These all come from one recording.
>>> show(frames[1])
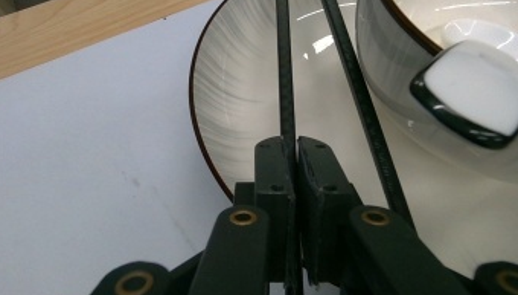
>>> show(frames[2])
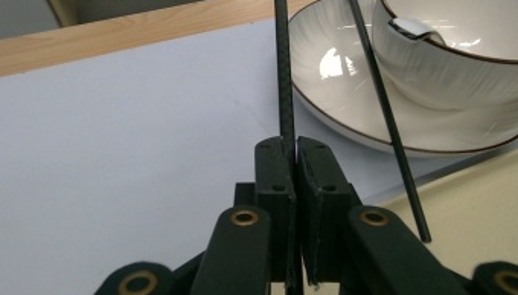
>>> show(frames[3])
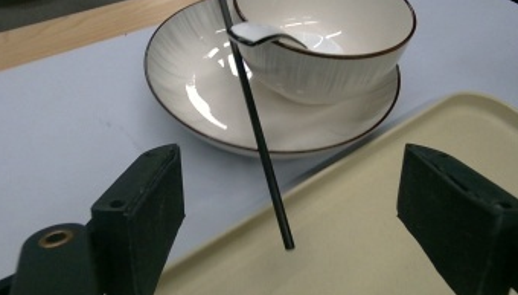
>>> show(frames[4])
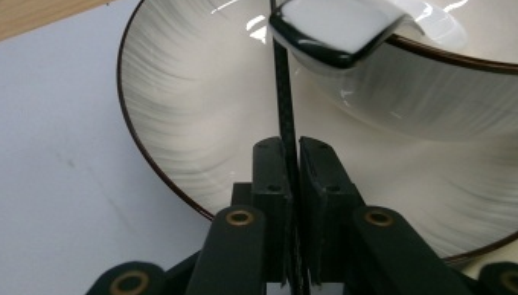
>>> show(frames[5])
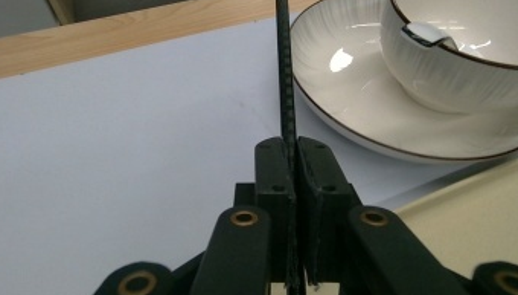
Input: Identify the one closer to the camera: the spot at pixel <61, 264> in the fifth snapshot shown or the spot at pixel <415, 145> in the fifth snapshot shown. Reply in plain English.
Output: Going with the spot at pixel <61, 264> in the fifth snapshot shown.
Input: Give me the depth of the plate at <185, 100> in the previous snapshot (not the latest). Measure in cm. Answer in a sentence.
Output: Its depth is about 14.5 cm.
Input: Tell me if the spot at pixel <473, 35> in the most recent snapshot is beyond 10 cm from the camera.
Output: Yes
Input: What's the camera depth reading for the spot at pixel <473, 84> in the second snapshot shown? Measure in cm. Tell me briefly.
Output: About 18.1 cm from the camera.
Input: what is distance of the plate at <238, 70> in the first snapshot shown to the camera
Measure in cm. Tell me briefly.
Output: 15.3 cm.
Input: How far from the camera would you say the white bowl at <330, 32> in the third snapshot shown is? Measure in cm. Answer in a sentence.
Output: That's 24.9 cm.
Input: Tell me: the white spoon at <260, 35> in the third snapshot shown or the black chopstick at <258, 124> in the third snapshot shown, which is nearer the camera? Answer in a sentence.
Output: The nearer one is the white spoon.
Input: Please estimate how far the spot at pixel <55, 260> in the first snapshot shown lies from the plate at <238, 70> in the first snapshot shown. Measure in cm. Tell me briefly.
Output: Somewhere around 10.9 cm.
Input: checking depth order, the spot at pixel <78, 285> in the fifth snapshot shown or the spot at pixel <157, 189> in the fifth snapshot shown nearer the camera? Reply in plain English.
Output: Looks like the spot at pixel <78, 285> in the fifth snapshot shown.
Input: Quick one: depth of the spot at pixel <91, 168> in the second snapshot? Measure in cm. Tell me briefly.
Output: Depth: 20.9 cm.
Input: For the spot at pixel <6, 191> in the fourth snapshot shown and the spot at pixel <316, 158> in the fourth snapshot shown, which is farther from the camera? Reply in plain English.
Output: Farther: the spot at pixel <6, 191> in the fourth snapshot shown
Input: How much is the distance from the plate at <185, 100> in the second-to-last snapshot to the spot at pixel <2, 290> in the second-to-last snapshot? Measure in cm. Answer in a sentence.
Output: My estimate is 9.6 cm.
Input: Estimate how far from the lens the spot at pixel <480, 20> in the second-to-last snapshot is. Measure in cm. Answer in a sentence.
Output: The camera is 13.4 cm from the spot at pixel <480, 20> in the second-to-last snapshot.
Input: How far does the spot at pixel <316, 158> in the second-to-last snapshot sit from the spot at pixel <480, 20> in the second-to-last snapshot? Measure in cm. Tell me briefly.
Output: 10.3 cm or so.
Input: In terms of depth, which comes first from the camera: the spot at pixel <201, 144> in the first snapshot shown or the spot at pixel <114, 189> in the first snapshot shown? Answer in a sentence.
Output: That would be the spot at pixel <201, 144> in the first snapshot shown.
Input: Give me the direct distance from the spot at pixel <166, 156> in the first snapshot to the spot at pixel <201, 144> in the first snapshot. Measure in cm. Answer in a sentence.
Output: My estimate is 4.2 cm.
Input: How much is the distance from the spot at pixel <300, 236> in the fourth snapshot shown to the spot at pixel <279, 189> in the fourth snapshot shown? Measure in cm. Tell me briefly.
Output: approx 1.8 cm
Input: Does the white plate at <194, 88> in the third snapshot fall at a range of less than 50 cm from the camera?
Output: Yes
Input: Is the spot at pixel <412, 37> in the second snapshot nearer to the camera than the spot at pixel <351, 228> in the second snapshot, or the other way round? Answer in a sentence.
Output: Pretty sure it's the spot at pixel <351, 228> in the second snapshot.
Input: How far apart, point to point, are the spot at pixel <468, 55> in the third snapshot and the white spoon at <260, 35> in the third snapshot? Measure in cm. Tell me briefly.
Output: Straight line: 24.9 cm.
